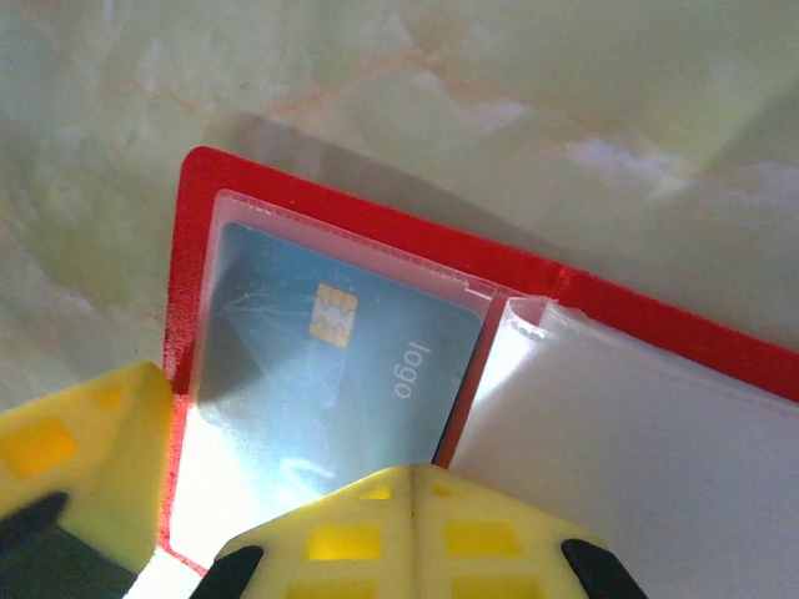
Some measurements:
How far do the arm's fingertips sit from the blue card?
A. 55 mm
B. 29 mm
B. 29 mm
